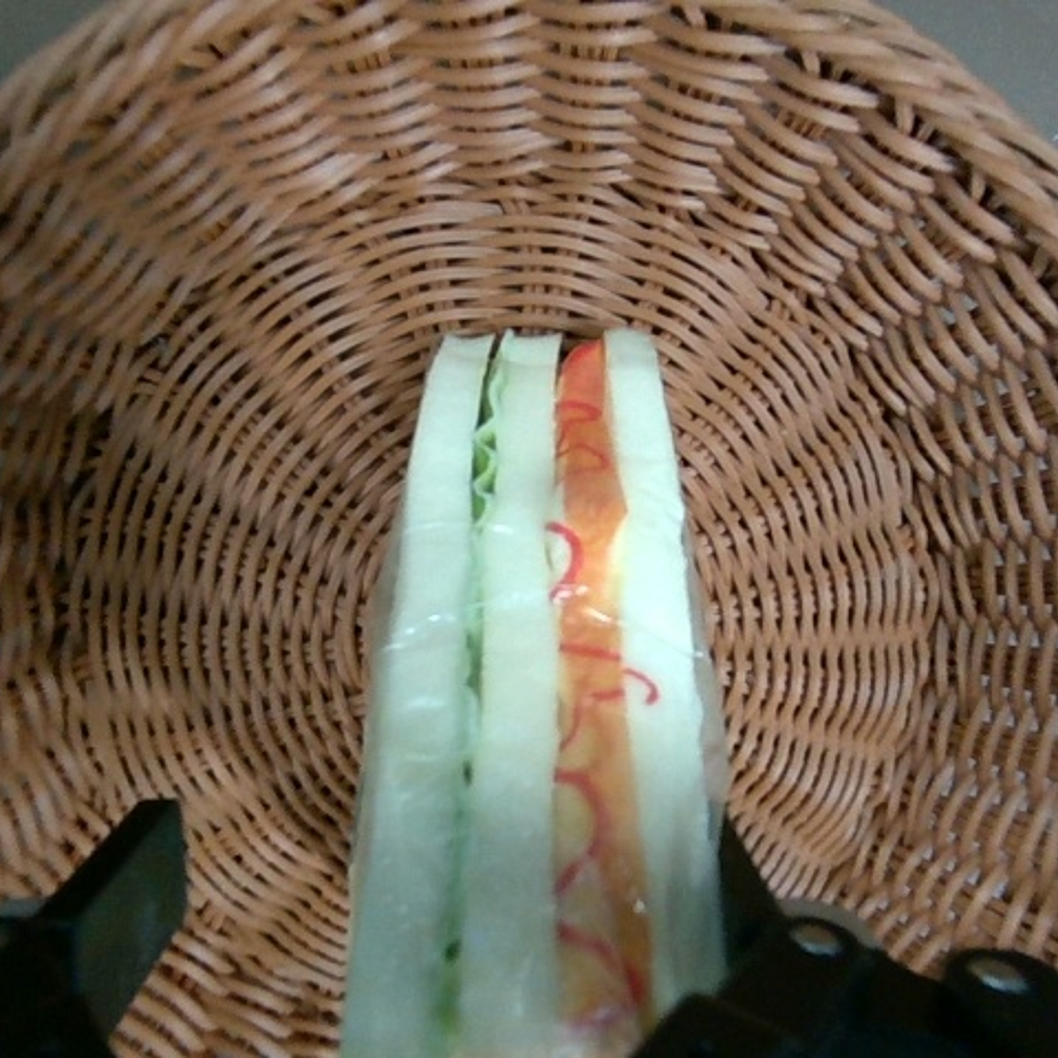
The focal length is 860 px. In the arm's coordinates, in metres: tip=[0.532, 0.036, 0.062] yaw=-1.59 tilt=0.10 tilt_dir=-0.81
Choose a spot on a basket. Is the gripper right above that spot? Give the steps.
Basket: at (122, 486)
Where the gripper would land: (438, 814)
Error right in the picture: about -0.073 m
Error up in the picture: about 0.063 m
Picture right, in the arm's axes = (cos(yaw), sin(yaw)) = (cos(-1.59), sin(-1.59)) = (-0.019, -1.000)
Picture up, in the arm's axes = (-sin(yaw), cos(yaw)) = (1.000, -0.019)
Move = error right * picture right + error up * picture up = -0.073 * (-0.019, -1.000) + 0.063 * (1.000, -0.019) = (0.064, 0.072) m
New position = tip + move = (0.532, 0.036) + (0.064, 0.072) = (0.596, 0.108) m
Length of the move = sqrt(0.064^2 + 0.072^2) = 0.096 m
Lined up (within 0.02 m)? 0.096 >= 0.02, so no
